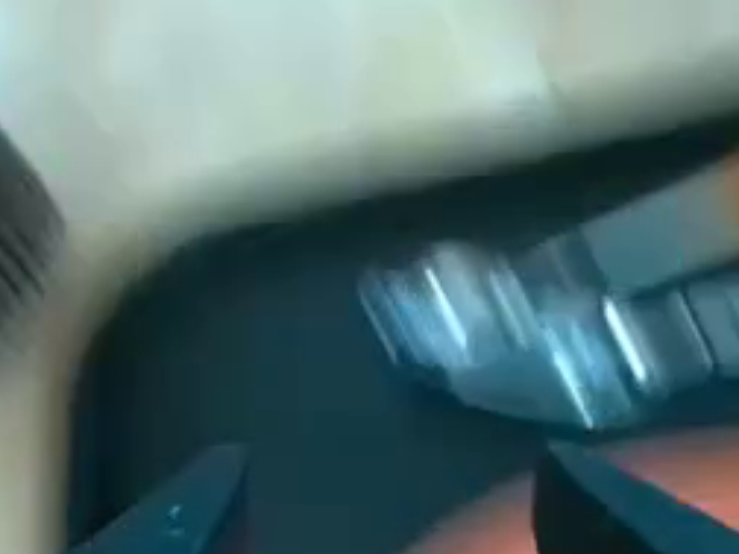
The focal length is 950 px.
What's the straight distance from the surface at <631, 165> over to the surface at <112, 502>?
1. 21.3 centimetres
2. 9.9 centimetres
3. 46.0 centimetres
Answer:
1. 21.3 centimetres
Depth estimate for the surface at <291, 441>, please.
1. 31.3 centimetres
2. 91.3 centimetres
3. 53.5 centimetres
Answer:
1. 31.3 centimetres
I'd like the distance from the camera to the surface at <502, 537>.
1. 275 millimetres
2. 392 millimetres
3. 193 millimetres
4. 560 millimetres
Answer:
1. 275 millimetres
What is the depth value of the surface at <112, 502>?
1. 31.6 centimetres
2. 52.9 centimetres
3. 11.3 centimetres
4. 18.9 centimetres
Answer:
1. 31.6 centimetres
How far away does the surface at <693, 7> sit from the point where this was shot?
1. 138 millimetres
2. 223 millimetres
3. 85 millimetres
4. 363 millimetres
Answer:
4. 363 millimetres
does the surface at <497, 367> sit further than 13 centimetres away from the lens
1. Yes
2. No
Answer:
1. Yes
